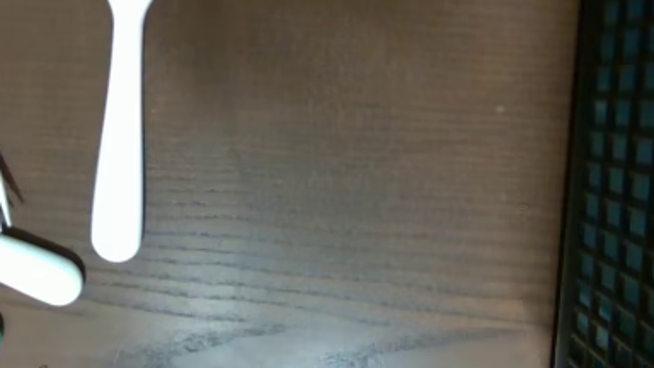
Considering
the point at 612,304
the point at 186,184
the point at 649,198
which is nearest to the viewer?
the point at 649,198

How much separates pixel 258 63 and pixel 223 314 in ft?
0.367

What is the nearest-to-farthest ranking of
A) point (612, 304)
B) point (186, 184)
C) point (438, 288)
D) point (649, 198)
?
point (649, 198)
point (612, 304)
point (186, 184)
point (438, 288)

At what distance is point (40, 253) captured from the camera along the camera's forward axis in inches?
9.00

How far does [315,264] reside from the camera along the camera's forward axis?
0.814 ft

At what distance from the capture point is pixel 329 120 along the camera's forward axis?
240 millimetres

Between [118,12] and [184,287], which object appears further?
[184,287]

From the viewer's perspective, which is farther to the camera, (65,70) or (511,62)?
(511,62)

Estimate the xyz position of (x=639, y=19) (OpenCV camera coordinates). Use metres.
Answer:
(0.102, -0.054, 0.199)

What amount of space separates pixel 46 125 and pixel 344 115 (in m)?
0.128

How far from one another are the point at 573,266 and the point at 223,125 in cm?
16.1

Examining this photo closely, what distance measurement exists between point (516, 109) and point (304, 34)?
0.096 meters

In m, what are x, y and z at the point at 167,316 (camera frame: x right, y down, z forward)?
(-0.073, 0.060, 0.243)

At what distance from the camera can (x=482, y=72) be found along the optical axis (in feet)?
0.802

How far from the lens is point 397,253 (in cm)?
25.2

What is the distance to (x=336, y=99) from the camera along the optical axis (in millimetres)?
239

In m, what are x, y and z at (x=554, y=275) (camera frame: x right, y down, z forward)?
(0.101, 0.041, 0.261)

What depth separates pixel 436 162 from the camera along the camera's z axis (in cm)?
24.8

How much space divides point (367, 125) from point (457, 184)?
4.8cm

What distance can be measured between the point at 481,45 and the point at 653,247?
0.338 feet

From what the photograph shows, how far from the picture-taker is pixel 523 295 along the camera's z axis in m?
0.261

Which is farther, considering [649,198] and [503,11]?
[503,11]

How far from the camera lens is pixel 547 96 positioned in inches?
9.82
